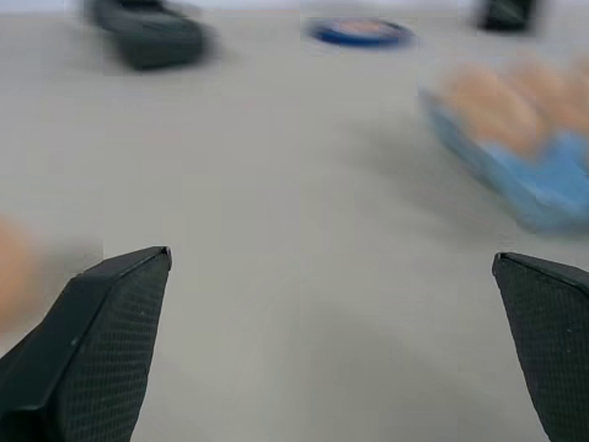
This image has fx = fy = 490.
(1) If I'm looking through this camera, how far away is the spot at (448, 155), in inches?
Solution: 12.2 in
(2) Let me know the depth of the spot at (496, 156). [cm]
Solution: 25.3 cm
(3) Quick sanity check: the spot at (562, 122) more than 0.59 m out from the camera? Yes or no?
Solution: no
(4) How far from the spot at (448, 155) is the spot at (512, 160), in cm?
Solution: 6.2 cm
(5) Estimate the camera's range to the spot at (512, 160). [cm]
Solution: 25.1 cm
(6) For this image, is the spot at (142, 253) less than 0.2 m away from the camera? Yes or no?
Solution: yes
